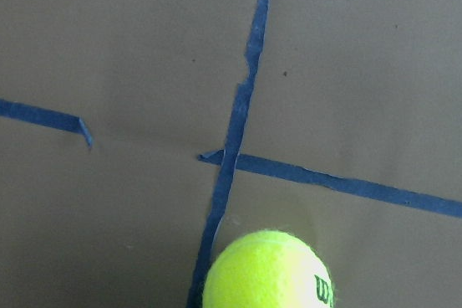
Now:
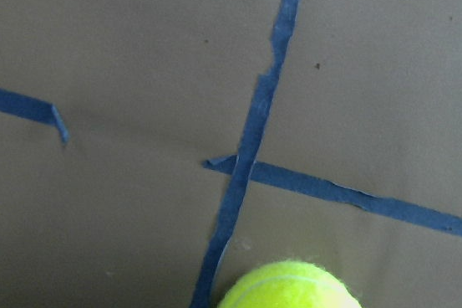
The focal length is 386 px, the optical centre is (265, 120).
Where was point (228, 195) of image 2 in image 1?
[219, 182]
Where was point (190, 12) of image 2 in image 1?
[179, 38]
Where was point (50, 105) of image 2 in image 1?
[78, 118]
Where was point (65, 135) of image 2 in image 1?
[90, 140]
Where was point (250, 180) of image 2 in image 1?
[235, 169]
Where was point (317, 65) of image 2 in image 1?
[285, 73]
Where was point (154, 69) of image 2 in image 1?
[155, 86]
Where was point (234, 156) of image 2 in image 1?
[221, 150]
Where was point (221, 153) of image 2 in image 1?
[211, 148]
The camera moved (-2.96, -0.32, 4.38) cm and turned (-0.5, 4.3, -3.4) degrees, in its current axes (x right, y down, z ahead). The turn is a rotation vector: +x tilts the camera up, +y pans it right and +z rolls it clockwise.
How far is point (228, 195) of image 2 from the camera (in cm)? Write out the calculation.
In image 1: (219, 182)
Lens distortion: small
Corrected for the turn = (219, 182) rotated by (0.5, -4.3, 3.4) degrees = (186, 176)
Shift in x = 186 - 228 = -42 px
Pixels from centre = 186 - 265 = -79 px
Depth = (focal length * move right - pixels from centre * move ahead) / shift = (386 * (-2.96) - (-79) * 4.38) / (-42) = (-1142.56 - (-346.02)) / (-42) = -796.54 / (-42) = 19.0 cm
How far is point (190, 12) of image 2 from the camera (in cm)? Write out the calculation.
In image 1: (179, 38)
Lens distortion: small
Corrected for the turn = (179, 38) rotated by (0.5, -4.3, 3.4) degrees = (153, 27)
Shift in x = 153 - 190 = -37 px
Pixels from centre = 153 - 265 = -112 px
Depth = (focal length * move right - pixels from centre * move ahead) / shift = (386 * (-2.96) - (-112) * 4.38) / (-37) = (-1142.56 - (-490.56)) / (-37) = -652 / (-37) = 17.6 cm
